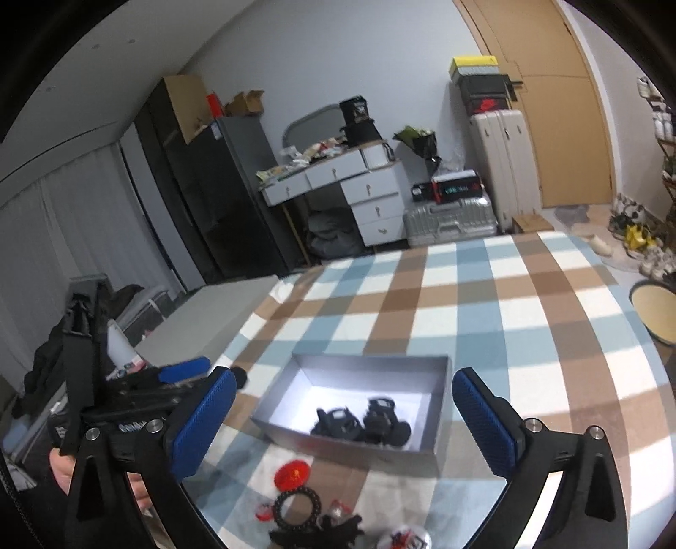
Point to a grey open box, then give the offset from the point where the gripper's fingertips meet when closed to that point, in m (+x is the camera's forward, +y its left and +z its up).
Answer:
[440, 380], offset (0.103, -0.091, -0.048)

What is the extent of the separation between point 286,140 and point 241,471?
7.140 feet

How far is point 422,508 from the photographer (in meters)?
0.15

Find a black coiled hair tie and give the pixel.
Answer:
(298, 509)

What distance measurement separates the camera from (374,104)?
4.874 feet

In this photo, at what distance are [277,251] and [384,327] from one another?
171.7 centimetres

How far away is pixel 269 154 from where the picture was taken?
1926 millimetres

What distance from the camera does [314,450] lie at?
21.2 cm

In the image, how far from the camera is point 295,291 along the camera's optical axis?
0.60 m

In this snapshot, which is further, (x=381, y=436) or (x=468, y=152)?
(x=468, y=152)

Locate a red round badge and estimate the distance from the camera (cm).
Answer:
(293,473), 20.9 cm

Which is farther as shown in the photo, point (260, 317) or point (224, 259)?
point (224, 259)

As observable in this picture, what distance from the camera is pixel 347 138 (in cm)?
139.8

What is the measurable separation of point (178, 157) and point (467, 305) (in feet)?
8.46

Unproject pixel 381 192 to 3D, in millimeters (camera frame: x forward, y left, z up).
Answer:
(1440, -211, 595)

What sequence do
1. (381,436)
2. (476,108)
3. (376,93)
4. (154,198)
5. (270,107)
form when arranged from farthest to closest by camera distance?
(154,198) > (270,107) > (376,93) > (476,108) > (381,436)

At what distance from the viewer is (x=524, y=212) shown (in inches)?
44.53

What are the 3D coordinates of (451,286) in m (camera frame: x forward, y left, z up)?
(0.401, -0.172, 0.012)

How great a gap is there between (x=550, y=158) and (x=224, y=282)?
10.100 ft

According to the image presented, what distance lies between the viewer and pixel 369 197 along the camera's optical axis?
4.868 ft
